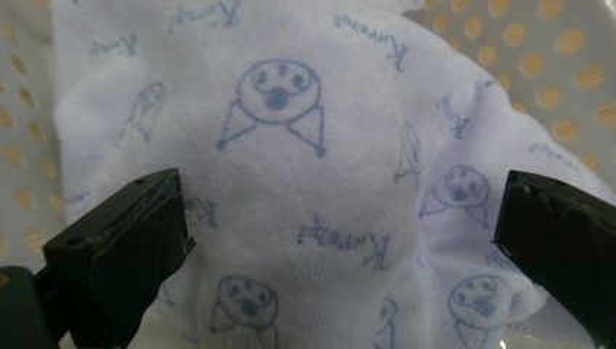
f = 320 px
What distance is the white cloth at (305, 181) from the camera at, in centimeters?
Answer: Estimated at 8.3 cm.
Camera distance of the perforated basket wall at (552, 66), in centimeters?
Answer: Roughly 12.3 cm.
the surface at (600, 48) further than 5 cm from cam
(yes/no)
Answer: yes
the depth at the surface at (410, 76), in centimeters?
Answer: It's 9.0 cm away.
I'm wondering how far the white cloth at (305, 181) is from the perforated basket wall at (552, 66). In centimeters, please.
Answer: approx 11.3 cm
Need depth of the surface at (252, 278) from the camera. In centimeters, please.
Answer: About 7.8 cm.
